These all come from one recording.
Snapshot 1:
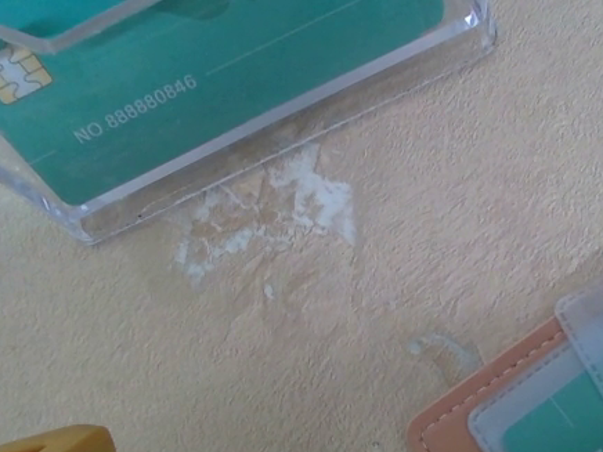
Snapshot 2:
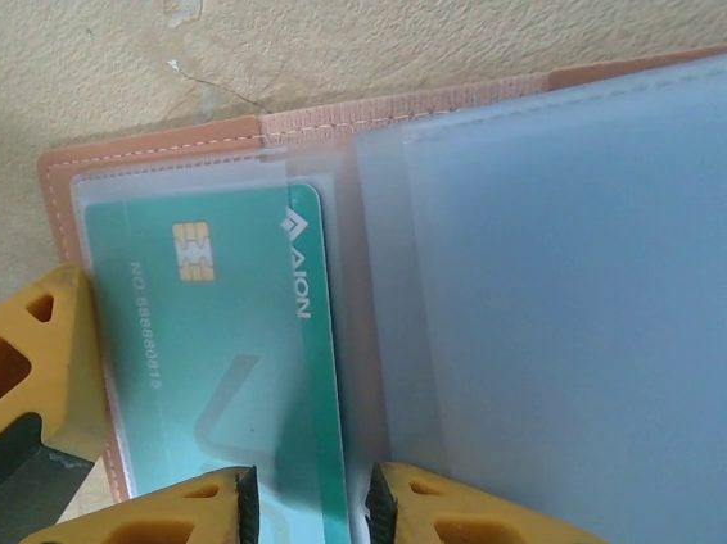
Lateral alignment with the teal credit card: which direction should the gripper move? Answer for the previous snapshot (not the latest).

right

